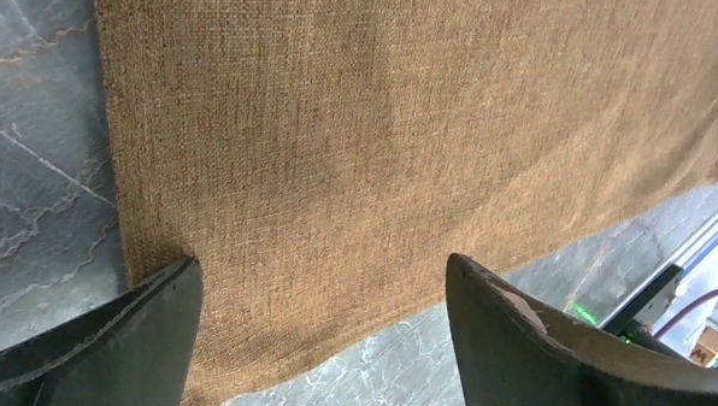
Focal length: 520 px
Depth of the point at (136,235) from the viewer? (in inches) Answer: 5.1 inches
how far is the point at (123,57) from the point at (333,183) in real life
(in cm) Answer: 7.3 centimeters
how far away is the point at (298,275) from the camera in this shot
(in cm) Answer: 17.1 centimeters
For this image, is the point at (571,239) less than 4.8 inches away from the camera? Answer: no
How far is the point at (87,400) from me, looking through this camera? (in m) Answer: 0.077 meters
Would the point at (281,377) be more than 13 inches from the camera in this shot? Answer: no
